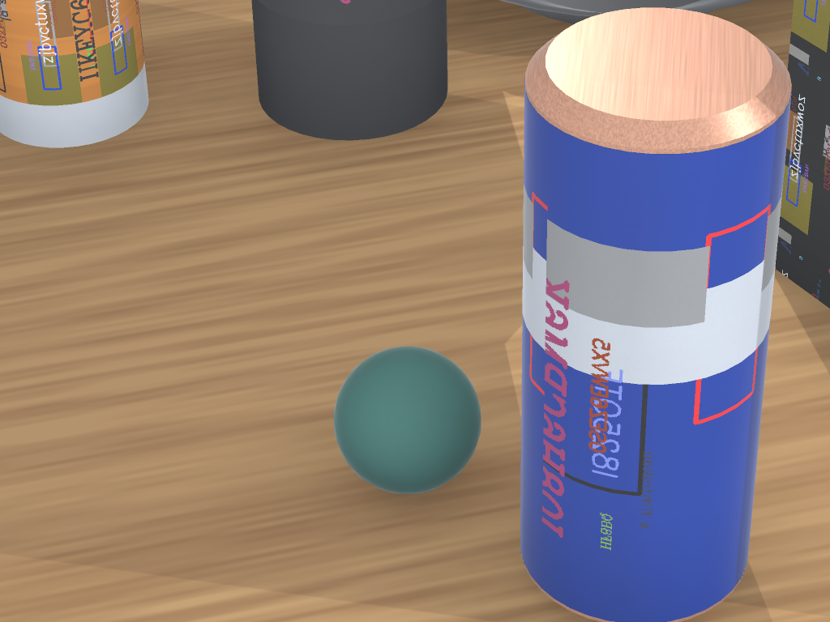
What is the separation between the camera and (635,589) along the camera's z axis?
0.48m

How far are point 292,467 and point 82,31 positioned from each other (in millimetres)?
173

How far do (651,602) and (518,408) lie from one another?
0.09 m

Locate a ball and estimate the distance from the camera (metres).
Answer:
(407, 419), 0.508 metres

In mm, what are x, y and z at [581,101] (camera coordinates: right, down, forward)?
(32, -40, 420)

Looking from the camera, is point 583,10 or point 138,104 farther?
point 583,10

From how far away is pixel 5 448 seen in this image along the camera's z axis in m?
0.55

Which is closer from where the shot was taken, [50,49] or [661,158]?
[661,158]

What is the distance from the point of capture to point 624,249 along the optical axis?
0.43 metres

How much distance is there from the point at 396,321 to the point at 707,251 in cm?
17.3

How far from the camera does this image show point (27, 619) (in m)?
0.50

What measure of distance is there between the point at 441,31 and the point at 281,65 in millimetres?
50

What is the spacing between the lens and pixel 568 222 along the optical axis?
1.414ft

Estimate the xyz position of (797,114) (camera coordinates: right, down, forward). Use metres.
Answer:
(0.100, -0.052, 0.571)

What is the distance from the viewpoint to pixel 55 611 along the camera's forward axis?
1.643 ft

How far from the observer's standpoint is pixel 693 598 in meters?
0.48

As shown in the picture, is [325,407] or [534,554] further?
[325,407]

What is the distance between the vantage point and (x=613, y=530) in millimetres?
471
